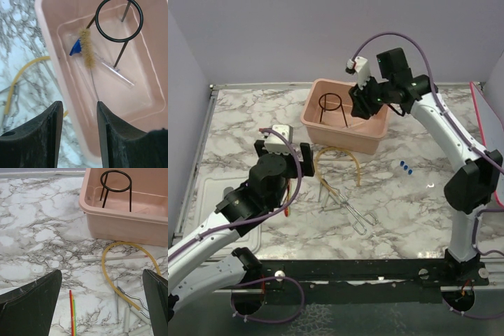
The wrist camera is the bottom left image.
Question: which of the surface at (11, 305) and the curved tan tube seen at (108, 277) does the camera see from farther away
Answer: It's the curved tan tube seen at (108, 277).

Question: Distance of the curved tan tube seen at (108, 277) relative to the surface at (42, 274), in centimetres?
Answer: I'd say 16.6 centimetres.

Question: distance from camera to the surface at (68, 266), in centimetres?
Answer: The depth is 41.4 centimetres.

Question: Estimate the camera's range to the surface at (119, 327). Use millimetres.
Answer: Estimated at 338 millimetres.

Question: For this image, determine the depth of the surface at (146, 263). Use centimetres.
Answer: It's 40.7 centimetres away.

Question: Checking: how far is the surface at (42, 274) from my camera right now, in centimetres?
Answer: Its depth is about 40.8 centimetres.

